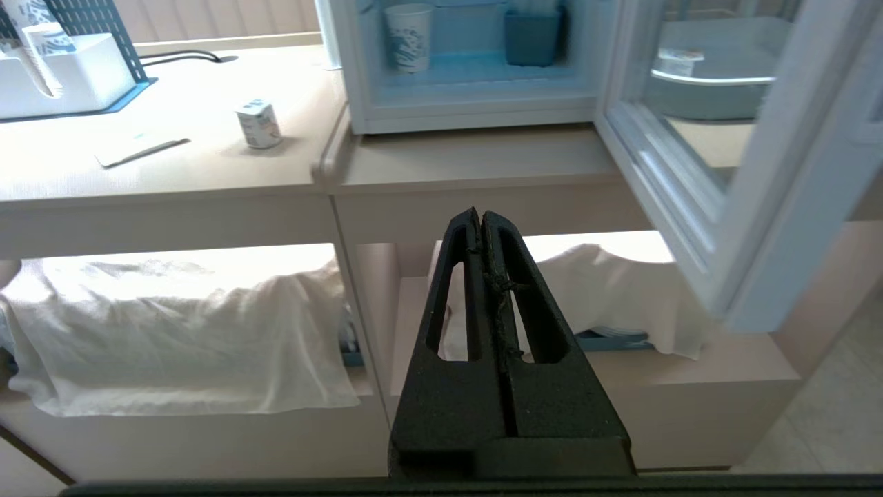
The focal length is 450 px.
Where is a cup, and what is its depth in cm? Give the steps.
Pixel: (403, 21)
Endpoints: (390, 38), (430, 38)
Apparent size = 430 − 390 = 40 px
Actual size ≈ 6.2 cm
Distance = focal length × actual size / apparent size = 450 × 6.2 / 40 = 69.8 cm
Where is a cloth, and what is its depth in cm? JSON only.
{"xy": [170, 332], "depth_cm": 90.3}
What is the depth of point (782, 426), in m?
1.220
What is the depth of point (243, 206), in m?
0.597
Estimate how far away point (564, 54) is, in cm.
69.8
